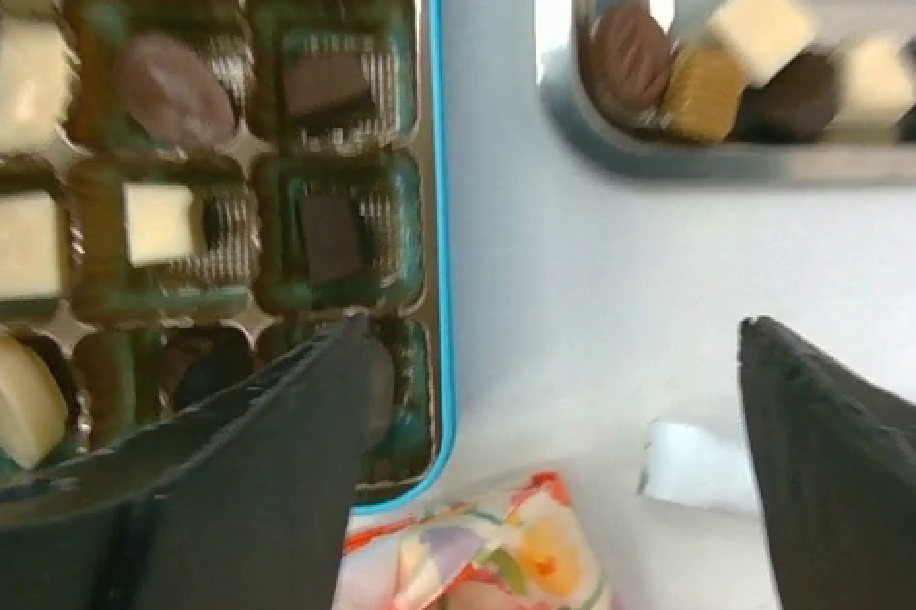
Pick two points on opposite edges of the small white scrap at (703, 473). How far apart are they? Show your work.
Actual span: about 2.5 cm
Opposite edges: (698, 507), (710, 432)
Span in the image = sqrt((710 - 698)^2 + (507 - 432)^2) = 76 px
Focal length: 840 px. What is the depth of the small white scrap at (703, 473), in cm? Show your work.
Depth = focal length * actual span / span in the image = 840 * 2.5 / 76 = 27.6 cm
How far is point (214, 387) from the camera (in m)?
0.230
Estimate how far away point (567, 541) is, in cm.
24.9
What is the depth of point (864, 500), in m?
0.089
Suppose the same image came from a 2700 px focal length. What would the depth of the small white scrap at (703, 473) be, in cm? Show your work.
Depth = focal length * actual span / span in the image = 2700 * 2.5 / 76 = 88.8 cm
